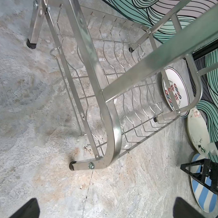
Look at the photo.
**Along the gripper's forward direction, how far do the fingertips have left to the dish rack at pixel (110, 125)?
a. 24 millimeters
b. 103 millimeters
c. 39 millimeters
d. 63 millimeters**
d. 63 millimeters

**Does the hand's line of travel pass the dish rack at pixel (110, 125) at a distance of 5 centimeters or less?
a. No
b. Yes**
b. Yes

